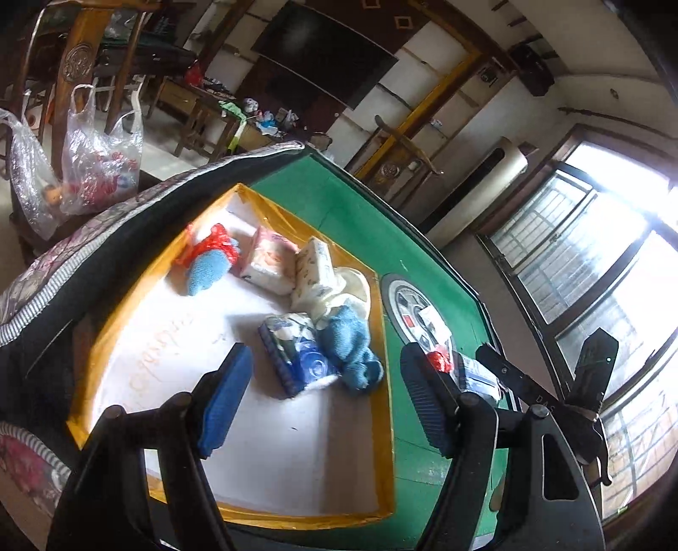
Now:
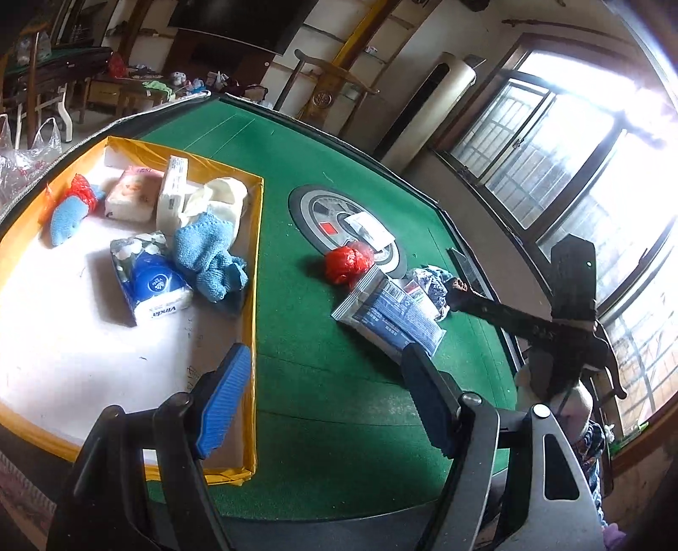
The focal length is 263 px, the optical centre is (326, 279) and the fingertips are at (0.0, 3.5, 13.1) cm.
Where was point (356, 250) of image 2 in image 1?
[442, 355]
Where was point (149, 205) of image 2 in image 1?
[291, 281]
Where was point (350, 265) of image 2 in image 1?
[441, 368]
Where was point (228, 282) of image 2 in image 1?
[369, 375]
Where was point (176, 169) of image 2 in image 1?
[323, 256]
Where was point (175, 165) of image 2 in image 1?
[321, 251]
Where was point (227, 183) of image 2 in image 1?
[359, 278]
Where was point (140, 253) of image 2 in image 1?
[299, 337]
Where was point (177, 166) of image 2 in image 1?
[323, 253]
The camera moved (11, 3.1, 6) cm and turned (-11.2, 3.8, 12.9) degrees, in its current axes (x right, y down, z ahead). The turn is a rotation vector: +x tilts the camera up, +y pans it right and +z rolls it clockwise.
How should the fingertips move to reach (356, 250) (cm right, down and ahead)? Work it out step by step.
Match in image 1: (442, 355)
Lens distortion: too large to triangulate
Depth ≈ 30.4 cm
Right of the camera = (x − centre x) × depth ÷ focal length = (356 − 326) × 30.4 ÷ 263 = 3.5 cm
Down from the camera = (y − centre y) × depth ÷ focal length = (250 − 279) × 30.4 ÷ 263 = -3.4 cm
From the fingertips = (right, down, depth) − fingertips = (3.5, -3.4, 30.4) − (0.0, 3.5, 13.1) = (3.5, -6.9, 17.3) cm
Between the fingers? no
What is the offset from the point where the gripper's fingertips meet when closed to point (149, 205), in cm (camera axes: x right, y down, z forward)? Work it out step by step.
Match in image 1: (291, 281)
Lens distortion: too large to triangulate
Depth ≈ 20.1 cm
Right of the camera ≈ -16.7 cm
Down from the camera ≈ -7.0 cm
From the fingertips = (right, down, depth) − fingertips = (-16.7, -7.0, 20.1) − (0.0, 3.5, 13.1) = (-16.7, -10.5, 7.0) cm
Between the fingers? no
